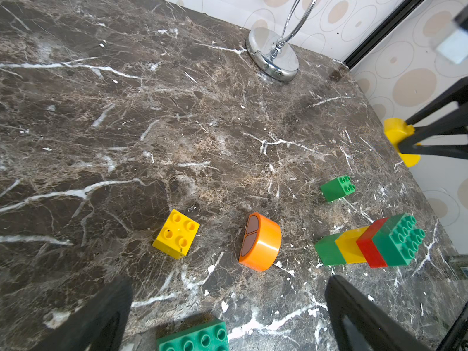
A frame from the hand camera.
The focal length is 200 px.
Could you tell me how far to the left or right the yellow brick seen at (174, 240) is from the fingers, in mm?
=> 50 mm to the left
Left/right offset of the small green brick seen at (205, 337) with respect to the end effector, in mm?
=> 20 mm to the left
How far forward along the gripper's pointing direction does the yellow brick seen at (174, 240) sit relative to the gripper's fingertips, in mm?
=> 77 mm
In the gripper frame, what's the up/down move from the current aim to the small green brick seen at (205, 337), in mm?
=> 119 mm down
